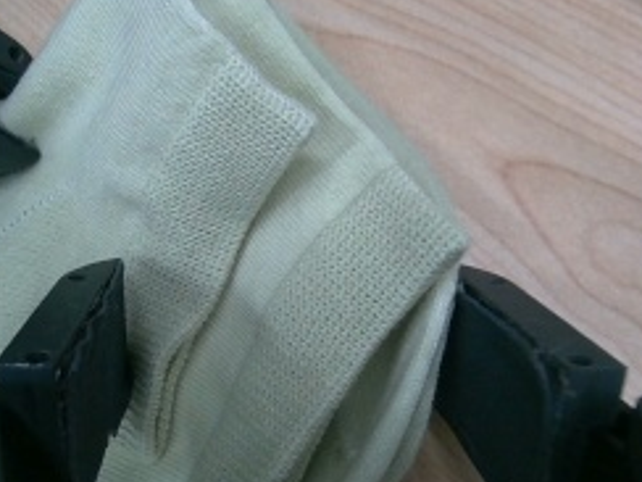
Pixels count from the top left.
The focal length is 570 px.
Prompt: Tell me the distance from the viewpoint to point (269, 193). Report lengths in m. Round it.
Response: The z-distance from the camera to point (269, 193) is 0.09 m.

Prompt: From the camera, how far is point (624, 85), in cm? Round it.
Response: The z-distance from the camera to point (624, 85) is 13 cm.

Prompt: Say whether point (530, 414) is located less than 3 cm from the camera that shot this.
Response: No

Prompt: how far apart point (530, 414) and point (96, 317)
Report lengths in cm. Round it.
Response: Measured point to point, point (530, 414) and point (96, 317) are 6 cm apart.

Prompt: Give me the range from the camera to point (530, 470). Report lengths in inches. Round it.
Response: The range from the camera to point (530, 470) is 3 in.

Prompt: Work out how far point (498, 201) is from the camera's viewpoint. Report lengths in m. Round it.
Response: Point (498, 201) sits 0.12 m from the camera.

